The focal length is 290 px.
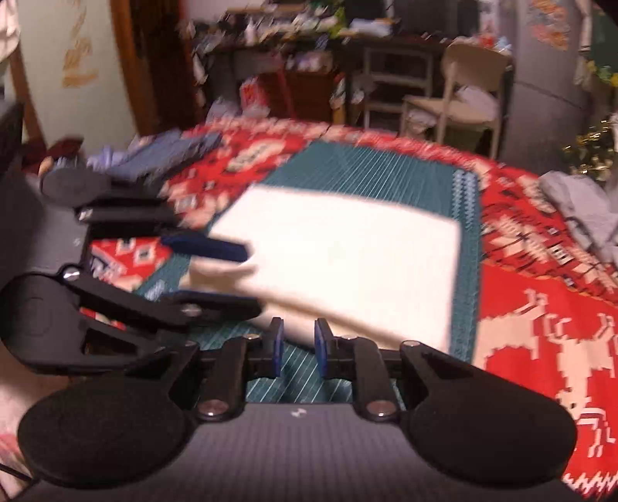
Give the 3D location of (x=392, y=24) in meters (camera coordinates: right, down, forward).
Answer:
(0.551, -1.328, 1.186)

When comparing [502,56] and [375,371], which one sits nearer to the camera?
[375,371]

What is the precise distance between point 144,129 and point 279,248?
1990mm

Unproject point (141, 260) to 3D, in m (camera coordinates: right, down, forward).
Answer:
(-0.176, 0.007, 0.289)

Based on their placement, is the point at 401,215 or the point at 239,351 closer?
the point at 239,351

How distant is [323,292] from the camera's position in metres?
0.19

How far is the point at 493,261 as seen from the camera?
0.25m

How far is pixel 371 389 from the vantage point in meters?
0.06

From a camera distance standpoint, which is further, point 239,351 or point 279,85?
point 279,85

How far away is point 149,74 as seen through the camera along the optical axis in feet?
7.75

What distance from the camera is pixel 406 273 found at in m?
0.19

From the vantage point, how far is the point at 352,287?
0.19 meters

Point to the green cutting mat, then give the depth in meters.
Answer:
(371, 173), 0.401 meters

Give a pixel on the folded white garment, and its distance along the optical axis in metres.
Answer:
[347,262], 0.208 metres

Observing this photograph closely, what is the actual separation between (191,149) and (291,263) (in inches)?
14.47

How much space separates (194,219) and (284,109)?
1.83 metres

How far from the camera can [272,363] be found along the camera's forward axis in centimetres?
9.6

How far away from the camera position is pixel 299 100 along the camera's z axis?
1.79 m

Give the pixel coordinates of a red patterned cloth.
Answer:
(541, 309)

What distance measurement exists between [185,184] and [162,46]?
9.056 feet
